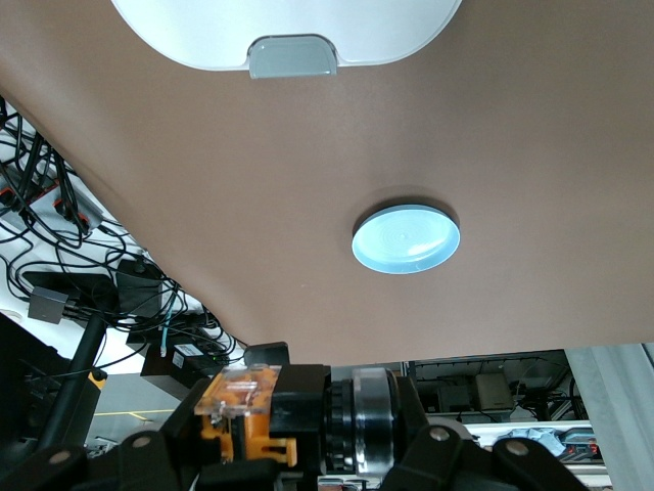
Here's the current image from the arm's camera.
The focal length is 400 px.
Q: How far off is the surface at (197, 244) from whoever took this picture?
A: 1.150 m
B: 0.739 m
A: B
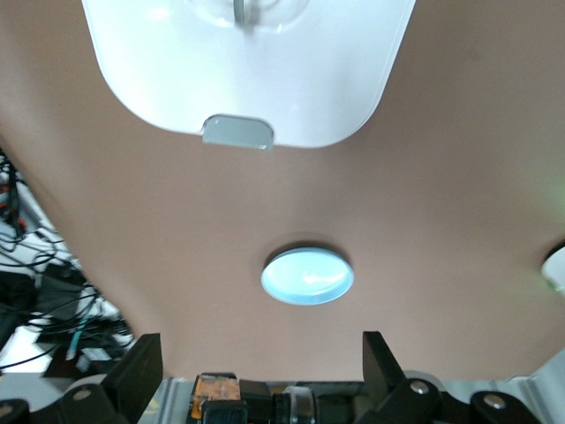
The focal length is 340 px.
Q: How far off is the surface at (94, 286) from whoever took this picture?
A: 0.462 m
B: 0.784 m
A: B
